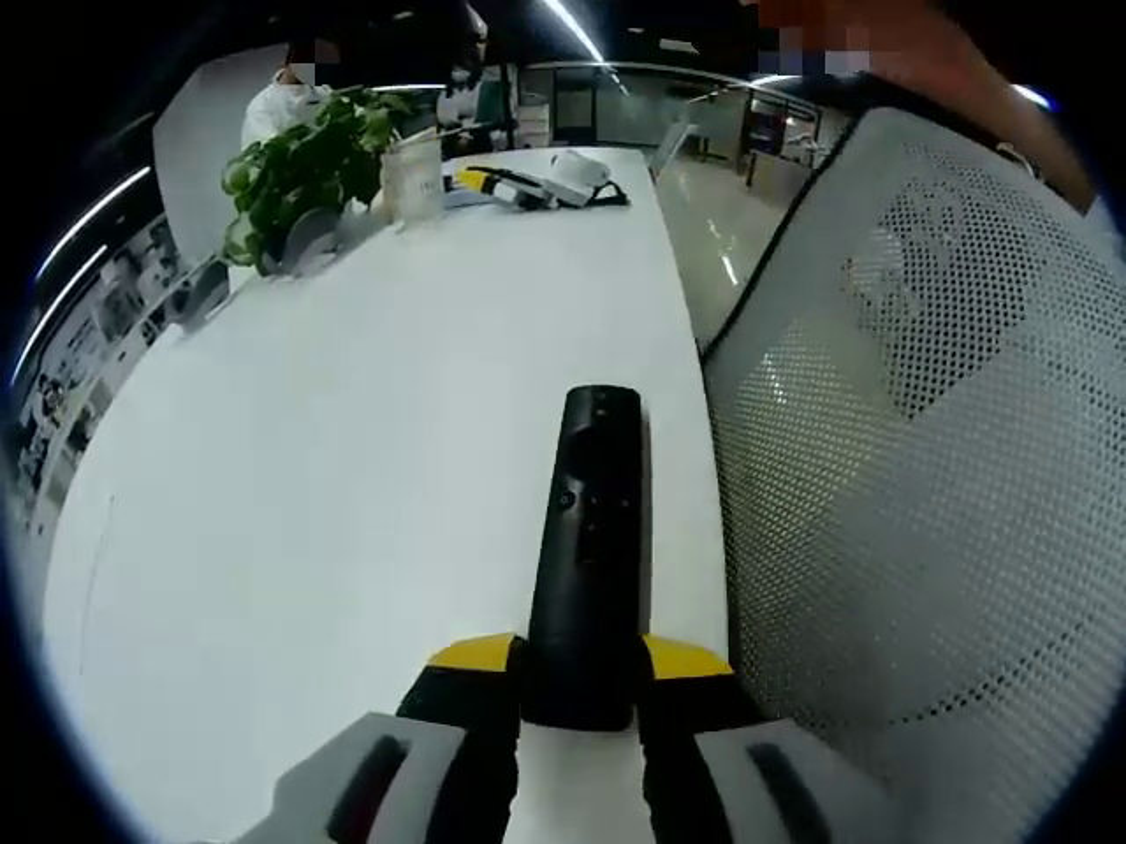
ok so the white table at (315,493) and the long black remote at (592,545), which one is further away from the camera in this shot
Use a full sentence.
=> Seen from the camera, of the white table at (315,493) and the long black remote at (592,545) the further one is the white table.
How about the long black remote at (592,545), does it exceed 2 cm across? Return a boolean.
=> true
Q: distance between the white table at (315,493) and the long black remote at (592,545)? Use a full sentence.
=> The estimated distance from the long black remote at (592,545) to the white table at (315,493) is 15.2 cm.
